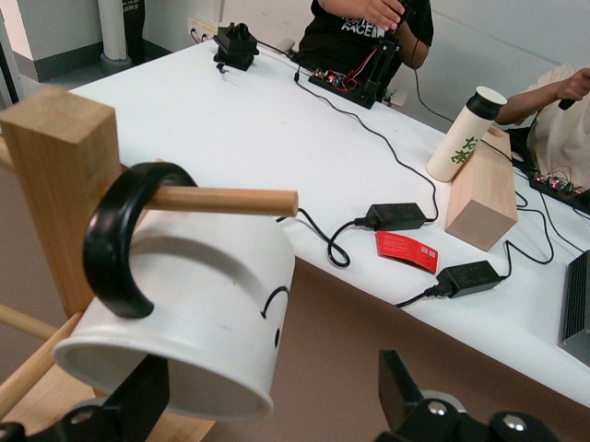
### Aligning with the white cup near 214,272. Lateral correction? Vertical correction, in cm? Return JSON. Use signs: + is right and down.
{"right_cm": -2.5, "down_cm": -4.4}

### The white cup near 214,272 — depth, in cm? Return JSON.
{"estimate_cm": 15.0}

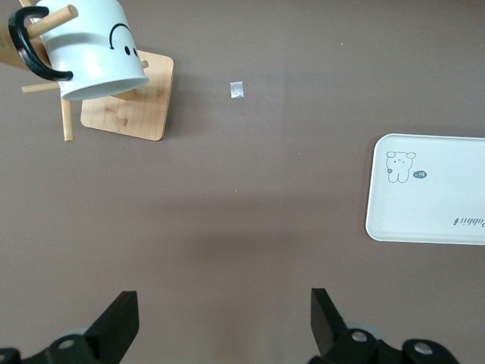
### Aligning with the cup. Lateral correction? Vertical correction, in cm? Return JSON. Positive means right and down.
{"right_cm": -14.0, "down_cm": -18.4}

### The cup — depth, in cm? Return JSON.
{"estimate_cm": 28.6}

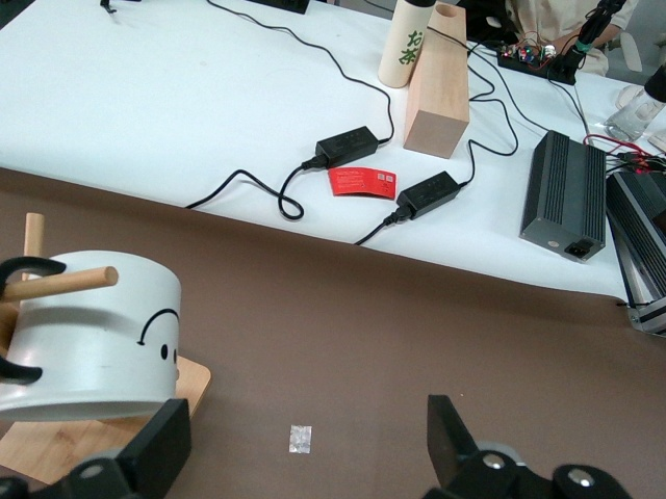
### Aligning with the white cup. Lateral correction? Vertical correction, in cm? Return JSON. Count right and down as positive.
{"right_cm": -11.5, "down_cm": -1.0}

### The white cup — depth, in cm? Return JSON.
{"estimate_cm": 21.4}

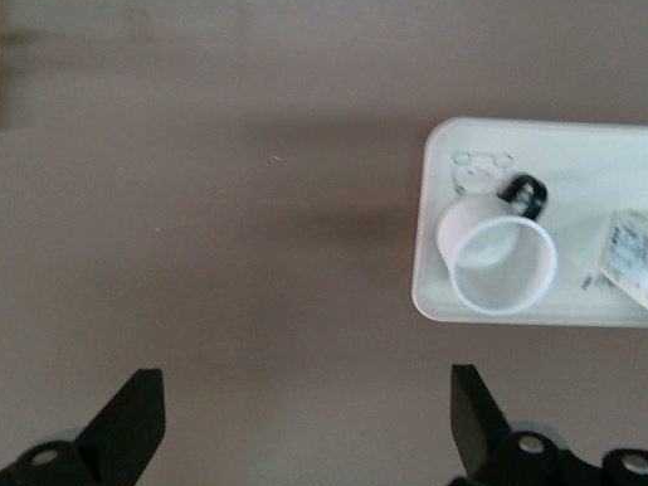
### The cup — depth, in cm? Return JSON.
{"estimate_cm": 52.0}

